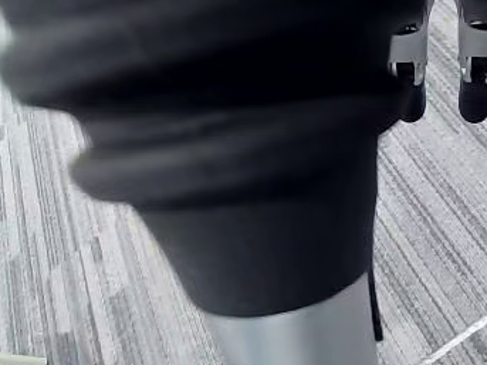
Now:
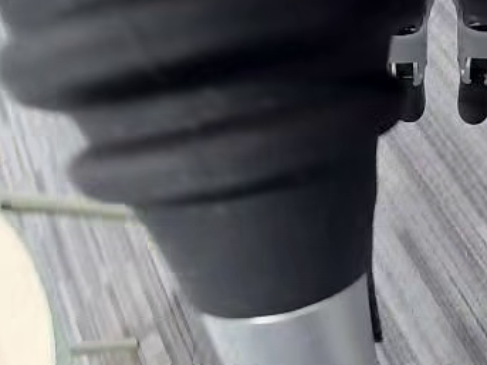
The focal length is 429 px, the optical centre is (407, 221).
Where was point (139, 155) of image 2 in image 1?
on the gripper
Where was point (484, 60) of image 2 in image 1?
on the gripper
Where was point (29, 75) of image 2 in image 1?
on the gripper
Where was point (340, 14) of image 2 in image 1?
on the gripper
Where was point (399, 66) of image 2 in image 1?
on the gripper
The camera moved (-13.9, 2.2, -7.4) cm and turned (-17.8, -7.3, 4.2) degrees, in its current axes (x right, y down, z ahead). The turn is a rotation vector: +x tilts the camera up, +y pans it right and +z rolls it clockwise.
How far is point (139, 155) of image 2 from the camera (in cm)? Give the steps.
Match in image 1: it moves with the camera, so can't triangulate
Depth by eye ≈ 4.7 cm
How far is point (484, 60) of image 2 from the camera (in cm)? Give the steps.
Match in image 1: it moves with the camera, so can't triangulate
Depth by eye ≈ 16.1 cm
